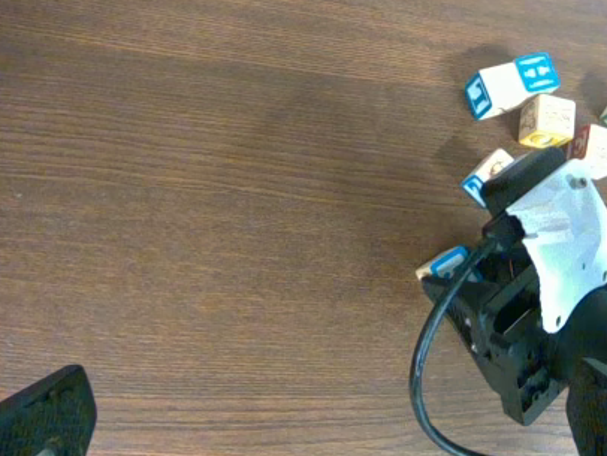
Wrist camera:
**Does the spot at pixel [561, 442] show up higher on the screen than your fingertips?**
no

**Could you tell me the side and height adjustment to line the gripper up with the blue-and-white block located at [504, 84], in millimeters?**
130 right, then 1 up

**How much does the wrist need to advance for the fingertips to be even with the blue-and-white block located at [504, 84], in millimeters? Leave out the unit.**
308

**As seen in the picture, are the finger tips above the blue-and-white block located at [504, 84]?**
no

